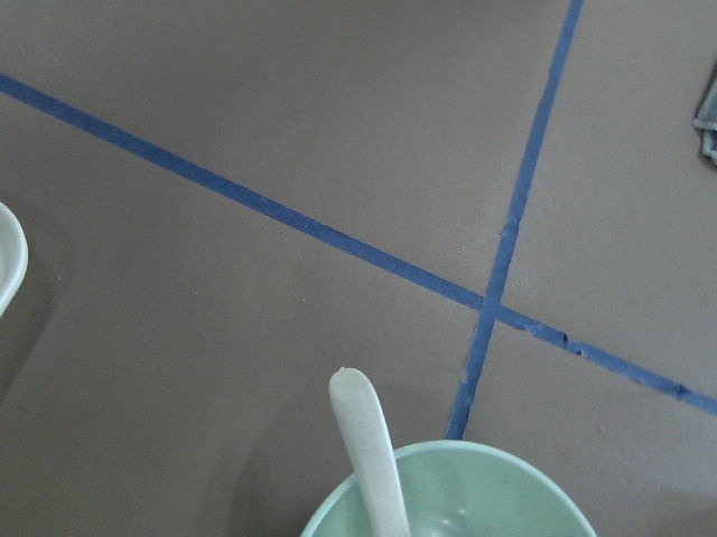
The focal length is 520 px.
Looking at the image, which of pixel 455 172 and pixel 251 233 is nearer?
pixel 251 233

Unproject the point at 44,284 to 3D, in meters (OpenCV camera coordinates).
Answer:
(-0.150, 0.006, 0.248)

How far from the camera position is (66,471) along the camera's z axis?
223 millimetres

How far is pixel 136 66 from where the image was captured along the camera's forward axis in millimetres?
301

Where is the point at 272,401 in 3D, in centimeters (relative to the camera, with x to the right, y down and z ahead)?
(-4.2, 6.3, 25.2)

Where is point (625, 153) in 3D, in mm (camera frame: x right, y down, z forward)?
(185, -82, 362)

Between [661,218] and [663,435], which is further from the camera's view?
[661,218]

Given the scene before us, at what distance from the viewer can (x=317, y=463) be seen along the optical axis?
0.246m

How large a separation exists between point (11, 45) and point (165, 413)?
0.734 feet

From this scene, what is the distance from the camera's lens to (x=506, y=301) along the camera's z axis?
0.981 feet

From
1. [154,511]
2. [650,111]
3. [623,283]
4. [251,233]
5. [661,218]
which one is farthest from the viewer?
[650,111]

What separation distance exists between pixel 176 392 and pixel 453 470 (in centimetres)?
13.1

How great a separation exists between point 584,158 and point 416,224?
13.7cm

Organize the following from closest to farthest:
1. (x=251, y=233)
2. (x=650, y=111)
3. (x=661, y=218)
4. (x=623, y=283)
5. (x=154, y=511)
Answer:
(x=154, y=511)
(x=251, y=233)
(x=623, y=283)
(x=661, y=218)
(x=650, y=111)

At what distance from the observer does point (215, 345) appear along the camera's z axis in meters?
0.255

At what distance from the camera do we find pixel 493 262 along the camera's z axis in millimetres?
306

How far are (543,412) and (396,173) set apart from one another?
159mm

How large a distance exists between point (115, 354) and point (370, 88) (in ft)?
0.708

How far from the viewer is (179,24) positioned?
31.8 cm

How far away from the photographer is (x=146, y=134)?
0.943 feet

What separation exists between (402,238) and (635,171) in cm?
18.2

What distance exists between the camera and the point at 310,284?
0.277 meters

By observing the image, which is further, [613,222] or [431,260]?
[613,222]
